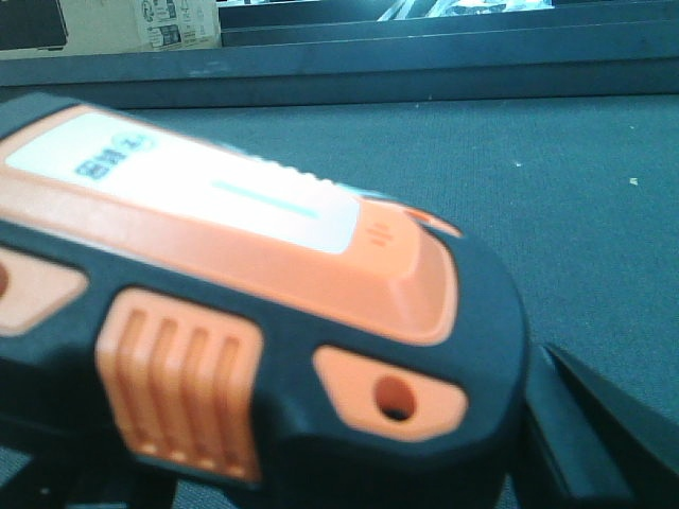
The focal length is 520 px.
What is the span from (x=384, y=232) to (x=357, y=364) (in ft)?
0.076

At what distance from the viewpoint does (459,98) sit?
67.0 centimetres

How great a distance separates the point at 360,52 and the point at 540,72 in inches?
8.53

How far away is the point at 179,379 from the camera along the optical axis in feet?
0.202

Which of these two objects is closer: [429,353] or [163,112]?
[429,353]

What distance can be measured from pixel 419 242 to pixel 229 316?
0.104ft

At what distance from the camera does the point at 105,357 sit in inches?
2.41

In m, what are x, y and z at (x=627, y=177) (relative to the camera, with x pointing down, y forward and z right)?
(-0.054, 0.465, 0.247)

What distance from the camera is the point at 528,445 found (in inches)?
3.23

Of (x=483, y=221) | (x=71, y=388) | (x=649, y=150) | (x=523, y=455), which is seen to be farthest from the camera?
(x=649, y=150)

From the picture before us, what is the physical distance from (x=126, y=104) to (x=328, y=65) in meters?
0.312

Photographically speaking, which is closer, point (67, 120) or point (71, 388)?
point (71, 388)

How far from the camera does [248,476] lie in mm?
70

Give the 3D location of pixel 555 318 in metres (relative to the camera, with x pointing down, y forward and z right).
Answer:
(0.049, 0.329, 0.131)

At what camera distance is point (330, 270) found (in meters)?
0.071

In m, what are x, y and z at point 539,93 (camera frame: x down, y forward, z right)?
(-0.176, 0.645, 0.238)

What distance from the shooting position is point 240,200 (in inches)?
3.03

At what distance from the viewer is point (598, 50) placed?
602mm

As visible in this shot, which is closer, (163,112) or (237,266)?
(237,266)

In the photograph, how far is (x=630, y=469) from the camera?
0.071 metres

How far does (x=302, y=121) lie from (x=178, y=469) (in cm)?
62.6

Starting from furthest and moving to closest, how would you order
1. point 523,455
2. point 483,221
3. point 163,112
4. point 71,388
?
point 163,112 → point 483,221 → point 523,455 → point 71,388
